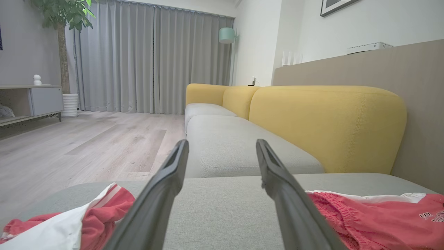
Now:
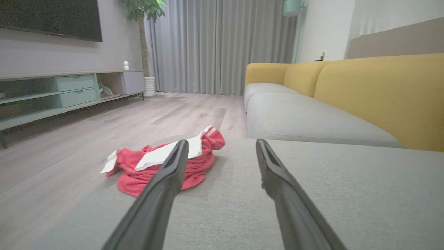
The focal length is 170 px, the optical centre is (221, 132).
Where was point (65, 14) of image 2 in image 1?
out of view
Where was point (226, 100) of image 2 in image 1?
[166, 120]
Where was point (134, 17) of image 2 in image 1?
[52, 24]
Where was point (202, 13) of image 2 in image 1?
[137, 29]
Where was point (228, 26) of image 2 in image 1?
[166, 45]
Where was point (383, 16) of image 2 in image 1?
[299, 50]
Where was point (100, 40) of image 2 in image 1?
[0, 48]
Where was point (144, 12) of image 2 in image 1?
[66, 20]
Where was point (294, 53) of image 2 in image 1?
[230, 76]
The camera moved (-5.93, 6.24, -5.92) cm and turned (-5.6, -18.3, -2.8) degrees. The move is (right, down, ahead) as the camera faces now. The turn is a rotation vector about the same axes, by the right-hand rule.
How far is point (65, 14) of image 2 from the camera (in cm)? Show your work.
In image 1: out of view, so can't triangulate
Depth by eye ≈ 166.9 cm
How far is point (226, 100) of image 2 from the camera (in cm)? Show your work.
In image 1: (166, 120)
Lens distortion: small
With the camera's turn undone = (166, 120) rotated by (5.6, 18.3, 2.8) degrees = (223, 103)
Parallax in x = 223 - 226 = -3 px, too small to triangulate
Depth by eye ≈ 307.6 cm
